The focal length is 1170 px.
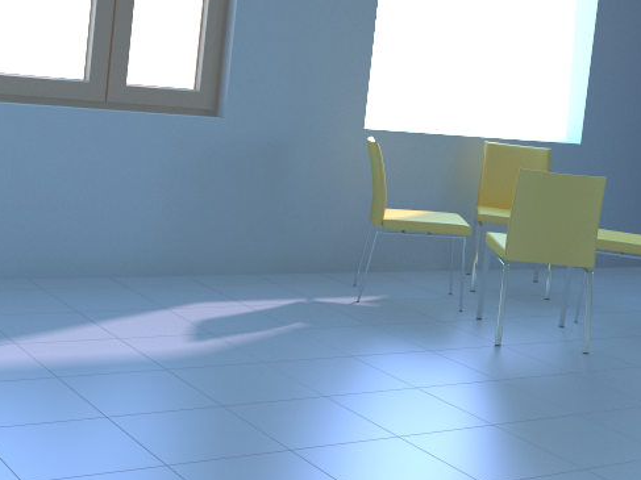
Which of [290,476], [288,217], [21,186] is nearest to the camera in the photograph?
[290,476]

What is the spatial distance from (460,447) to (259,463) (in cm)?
60

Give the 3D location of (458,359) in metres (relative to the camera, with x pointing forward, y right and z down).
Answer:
(4.28, 0.50, 0.43)

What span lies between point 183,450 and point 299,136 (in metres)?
2.61

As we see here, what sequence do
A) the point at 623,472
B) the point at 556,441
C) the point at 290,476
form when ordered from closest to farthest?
the point at 290,476 < the point at 623,472 < the point at 556,441

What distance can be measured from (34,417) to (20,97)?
197cm

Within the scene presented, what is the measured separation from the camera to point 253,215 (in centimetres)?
543

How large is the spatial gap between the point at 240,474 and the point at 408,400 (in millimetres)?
893

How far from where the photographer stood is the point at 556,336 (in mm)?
4820

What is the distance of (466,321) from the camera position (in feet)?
16.2

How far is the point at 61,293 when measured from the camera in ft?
15.5

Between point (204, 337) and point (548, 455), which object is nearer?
point (548, 455)

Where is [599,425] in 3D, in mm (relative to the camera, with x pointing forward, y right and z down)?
(3629, 867, 575)

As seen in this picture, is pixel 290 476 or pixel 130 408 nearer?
pixel 290 476

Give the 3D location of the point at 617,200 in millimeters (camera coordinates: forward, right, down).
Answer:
(6690, 1730, -225)

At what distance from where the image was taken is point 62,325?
4227 millimetres

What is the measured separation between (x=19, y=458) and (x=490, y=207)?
3459 millimetres

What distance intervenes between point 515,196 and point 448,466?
1594 millimetres

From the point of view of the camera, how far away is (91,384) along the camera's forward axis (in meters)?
3.57

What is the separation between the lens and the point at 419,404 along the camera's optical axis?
3.68 metres

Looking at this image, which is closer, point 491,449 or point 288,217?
point 491,449

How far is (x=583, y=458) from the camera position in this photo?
330 centimetres

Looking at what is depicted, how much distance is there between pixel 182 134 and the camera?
516 cm
